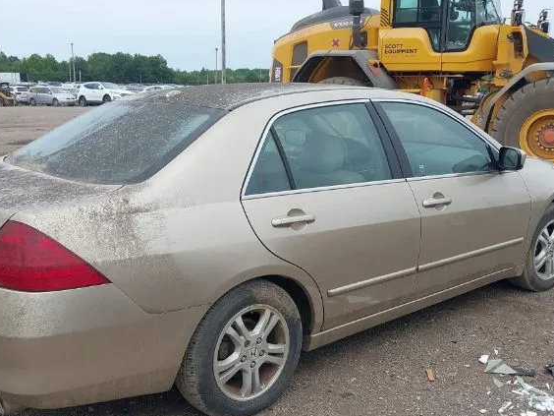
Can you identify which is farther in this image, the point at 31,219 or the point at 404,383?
the point at 404,383

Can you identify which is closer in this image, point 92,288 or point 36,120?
point 92,288

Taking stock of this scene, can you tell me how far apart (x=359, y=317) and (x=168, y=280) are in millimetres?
1328

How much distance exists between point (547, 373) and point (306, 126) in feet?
6.37

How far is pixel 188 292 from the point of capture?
8.99 ft

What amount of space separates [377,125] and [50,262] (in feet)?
6.98

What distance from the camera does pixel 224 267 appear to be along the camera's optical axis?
2.84 metres

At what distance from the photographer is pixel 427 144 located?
13.4 feet

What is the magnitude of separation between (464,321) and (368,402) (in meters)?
1.39

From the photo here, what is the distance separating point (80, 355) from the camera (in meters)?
2.52

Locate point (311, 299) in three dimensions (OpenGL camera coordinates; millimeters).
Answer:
(177, -464, -3283)

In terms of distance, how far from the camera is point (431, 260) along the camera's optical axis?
3874mm

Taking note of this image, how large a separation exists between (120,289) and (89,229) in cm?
27

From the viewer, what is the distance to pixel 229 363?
9.88 feet

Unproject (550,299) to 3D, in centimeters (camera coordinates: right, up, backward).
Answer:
(203, -68, -485)

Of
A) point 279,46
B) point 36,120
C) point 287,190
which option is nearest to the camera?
point 287,190

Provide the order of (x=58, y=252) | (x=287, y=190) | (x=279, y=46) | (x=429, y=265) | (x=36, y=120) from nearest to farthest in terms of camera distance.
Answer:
(x=58, y=252)
(x=287, y=190)
(x=429, y=265)
(x=279, y=46)
(x=36, y=120)

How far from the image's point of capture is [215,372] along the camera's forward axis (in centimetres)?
296

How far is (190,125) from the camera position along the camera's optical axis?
3219mm

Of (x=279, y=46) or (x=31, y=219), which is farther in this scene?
(x=279, y=46)

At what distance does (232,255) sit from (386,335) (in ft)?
5.59

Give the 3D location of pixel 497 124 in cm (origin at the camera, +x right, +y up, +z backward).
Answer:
(304, 114, -913)

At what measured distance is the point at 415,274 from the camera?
3802 millimetres
